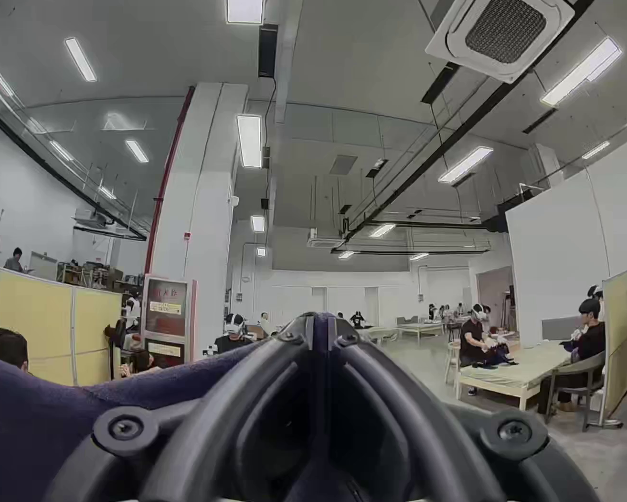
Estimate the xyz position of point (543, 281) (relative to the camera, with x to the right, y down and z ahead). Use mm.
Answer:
(4110, 751, 3753)

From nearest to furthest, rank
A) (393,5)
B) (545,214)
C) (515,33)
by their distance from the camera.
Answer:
(515,33) → (393,5) → (545,214)

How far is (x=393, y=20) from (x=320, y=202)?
270.95 inches

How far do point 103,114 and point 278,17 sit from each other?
435.6cm

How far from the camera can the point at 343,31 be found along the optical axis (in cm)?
313.4

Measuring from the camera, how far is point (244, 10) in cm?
137.0

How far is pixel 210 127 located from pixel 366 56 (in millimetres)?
2914

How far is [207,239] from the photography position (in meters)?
3.773

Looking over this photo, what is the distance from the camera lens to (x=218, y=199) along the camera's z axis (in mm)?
3912

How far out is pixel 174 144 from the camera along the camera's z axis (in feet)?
13.280

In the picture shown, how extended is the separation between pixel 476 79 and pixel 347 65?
257.4 centimetres

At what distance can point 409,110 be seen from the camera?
488.8 centimetres

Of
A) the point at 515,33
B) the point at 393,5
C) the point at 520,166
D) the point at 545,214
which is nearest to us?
the point at 515,33

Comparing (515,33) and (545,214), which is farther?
(545,214)

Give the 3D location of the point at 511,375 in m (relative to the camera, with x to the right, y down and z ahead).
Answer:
(2.276, 1.585, 2.473)

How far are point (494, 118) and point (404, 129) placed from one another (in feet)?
7.512

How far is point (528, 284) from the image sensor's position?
163.54 inches

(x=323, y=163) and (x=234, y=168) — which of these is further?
(x=323, y=163)

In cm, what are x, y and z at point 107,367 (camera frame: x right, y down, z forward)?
(-231.3, 142.5, 236.6)

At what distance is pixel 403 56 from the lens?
139.31 inches

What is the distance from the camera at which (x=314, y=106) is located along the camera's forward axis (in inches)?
192.91

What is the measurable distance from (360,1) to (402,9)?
639 mm

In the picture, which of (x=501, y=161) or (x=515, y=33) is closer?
(x=515, y=33)
